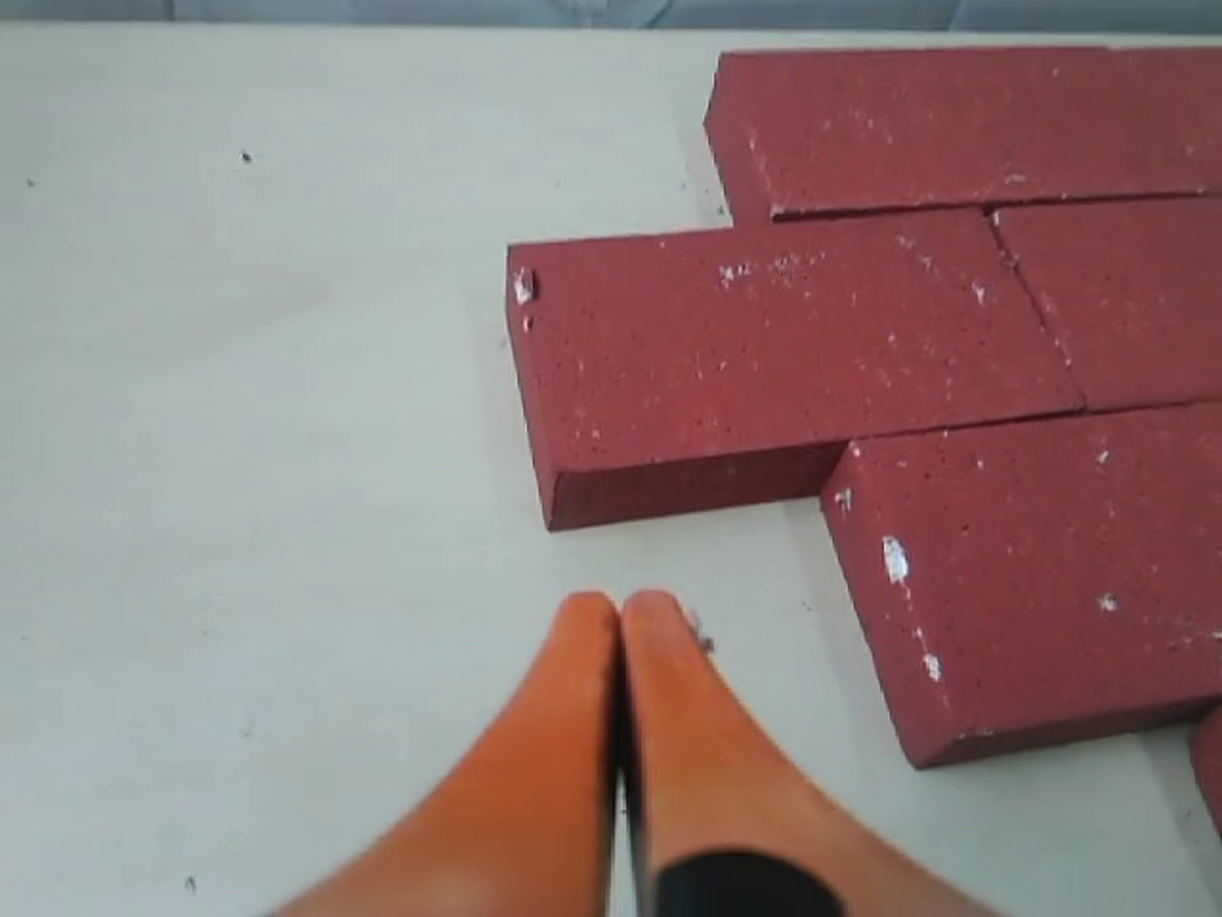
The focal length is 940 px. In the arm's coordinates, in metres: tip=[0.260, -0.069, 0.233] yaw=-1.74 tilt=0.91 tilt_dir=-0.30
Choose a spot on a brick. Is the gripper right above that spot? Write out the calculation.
Brick: pixel (701, 371)
Spot straight below the gripper: (496, 866)
Error right in the image ≈ 0.072 m
Error up in the image ≈ 0.187 m
Image right, in the arm's axes = (cos(yaw), sin(yaw)) = (cos(-1.74), sin(-1.74)) = (-0.168, -0.986)
Image up, in the arm's axes = (-sin(yaw), cos(yaw)) = (0.986, -0.168)
Move = error right × image right + error up × image up = 0.072 × (-0.168, -0.986) + 0.187 × (0.986, -0.168) = (0.172, -0.102) m
Goal = tip + move = (0.260, -0.069) + (0.172, -0.102) = (0.432, -0.171) m
Distance to move = √(0.172² + (-0.102)²) = 0.200 m
Lined up (within 0.02 m)? 0.200 ≥ 0.02, so no
